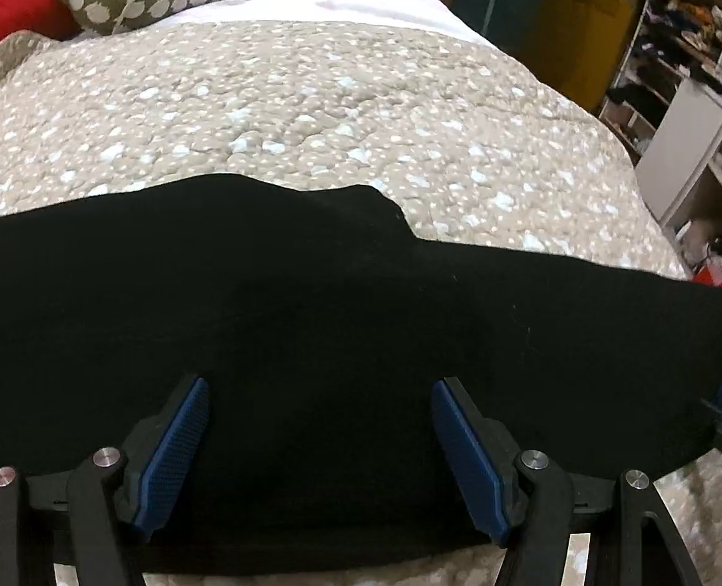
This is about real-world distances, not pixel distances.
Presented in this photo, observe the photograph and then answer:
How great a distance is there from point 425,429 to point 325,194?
4.28 inches

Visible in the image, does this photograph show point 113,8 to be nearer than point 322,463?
No

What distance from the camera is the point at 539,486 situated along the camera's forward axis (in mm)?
67

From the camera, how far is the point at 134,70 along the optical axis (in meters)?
0.28

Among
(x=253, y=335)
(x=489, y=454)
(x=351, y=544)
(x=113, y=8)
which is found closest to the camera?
(x=489, y=454)

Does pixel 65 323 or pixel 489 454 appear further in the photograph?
pixel 65 323

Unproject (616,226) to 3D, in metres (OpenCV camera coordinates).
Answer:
(0.201, -0.050, 0.249)

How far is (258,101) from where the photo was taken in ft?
0.86

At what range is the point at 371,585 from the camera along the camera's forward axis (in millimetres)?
101

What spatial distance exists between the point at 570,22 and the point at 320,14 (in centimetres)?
260.7

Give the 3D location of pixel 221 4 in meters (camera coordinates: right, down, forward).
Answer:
(-0.233, -0.517, 0.507)

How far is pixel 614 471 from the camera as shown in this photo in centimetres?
12.9

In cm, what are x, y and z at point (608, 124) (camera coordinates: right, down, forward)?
(151.6, -99.3, 179.9)

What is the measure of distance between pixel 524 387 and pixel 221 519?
0.12 meters

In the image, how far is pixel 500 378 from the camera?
0.453ft

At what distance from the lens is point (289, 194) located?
0.520 ft

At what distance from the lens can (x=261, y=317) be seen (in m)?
0.13

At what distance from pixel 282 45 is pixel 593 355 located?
406 mm

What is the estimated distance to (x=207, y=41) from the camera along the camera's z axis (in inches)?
13.79

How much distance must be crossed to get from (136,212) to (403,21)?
62.1 centimetres

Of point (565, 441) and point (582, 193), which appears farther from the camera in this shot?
point (582, 193)

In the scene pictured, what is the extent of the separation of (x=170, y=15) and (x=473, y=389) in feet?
2.16

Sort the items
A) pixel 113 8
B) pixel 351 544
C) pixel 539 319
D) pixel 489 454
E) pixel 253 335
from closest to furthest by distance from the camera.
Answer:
pixel 489 454 → pixel 351 544 → pixel 253 335 → pixel 539 319 → pixel 113 8
